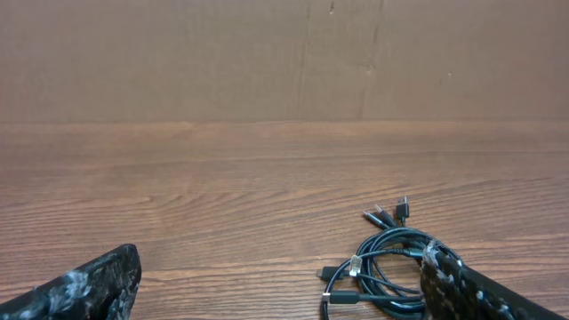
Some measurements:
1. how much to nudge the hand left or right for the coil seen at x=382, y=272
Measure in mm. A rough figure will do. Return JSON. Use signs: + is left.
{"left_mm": -98}
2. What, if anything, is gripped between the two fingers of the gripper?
Nothing is gripped
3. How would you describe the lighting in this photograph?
The lighting is soft and fairly even, without harsh shadows.
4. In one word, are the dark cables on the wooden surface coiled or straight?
Coiled
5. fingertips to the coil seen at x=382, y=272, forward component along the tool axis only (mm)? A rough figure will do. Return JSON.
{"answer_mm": 140}
